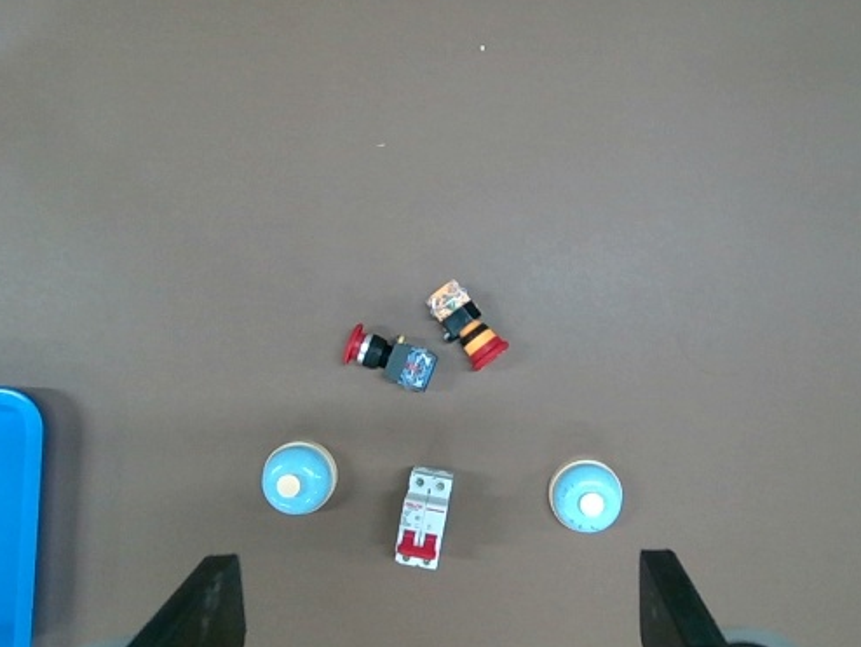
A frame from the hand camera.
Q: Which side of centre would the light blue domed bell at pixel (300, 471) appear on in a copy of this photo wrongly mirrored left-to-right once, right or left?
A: right
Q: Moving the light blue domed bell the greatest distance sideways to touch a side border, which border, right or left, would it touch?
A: right
